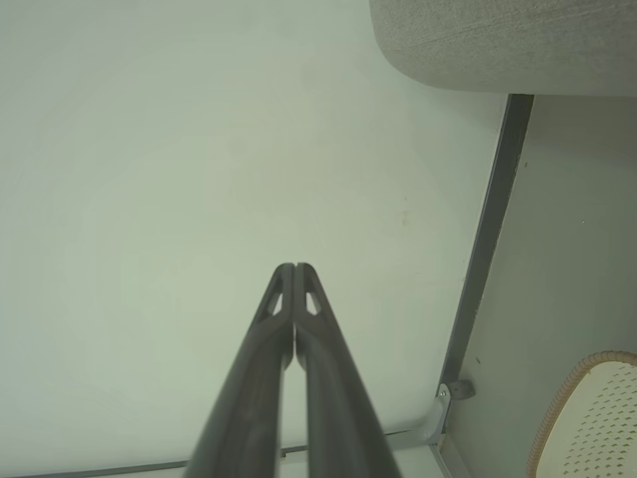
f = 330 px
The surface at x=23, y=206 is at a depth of 502 millimeters.
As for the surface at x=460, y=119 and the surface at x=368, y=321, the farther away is the surface at x=368, y=321.
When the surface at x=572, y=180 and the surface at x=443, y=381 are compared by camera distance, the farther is the surface at x=443, y=381.
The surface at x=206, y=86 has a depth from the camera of 488 millimeters.
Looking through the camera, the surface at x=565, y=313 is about 551 millimeters away.
